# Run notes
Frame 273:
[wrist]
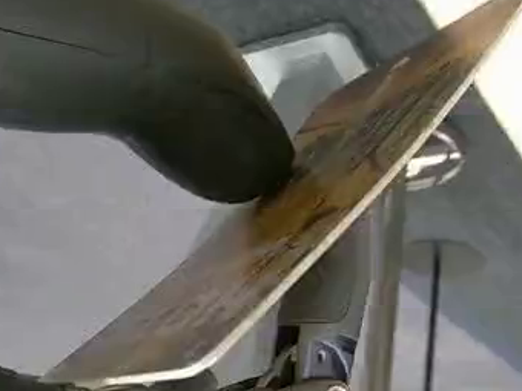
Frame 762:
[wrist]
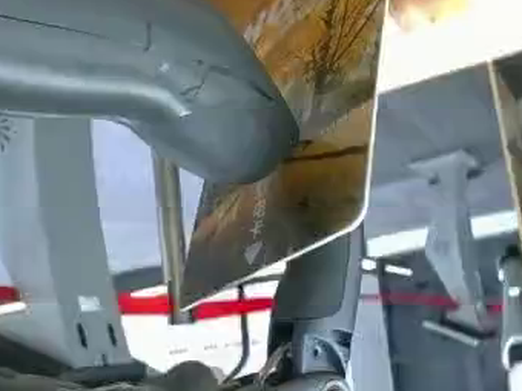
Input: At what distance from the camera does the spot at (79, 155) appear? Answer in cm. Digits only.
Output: 140
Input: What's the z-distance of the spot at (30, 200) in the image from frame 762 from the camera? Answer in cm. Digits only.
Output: 126
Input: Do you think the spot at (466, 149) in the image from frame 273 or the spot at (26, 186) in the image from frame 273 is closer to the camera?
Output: spot at (466, 149) in the image from frame 273
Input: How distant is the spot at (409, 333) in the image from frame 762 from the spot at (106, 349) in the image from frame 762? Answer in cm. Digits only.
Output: 523
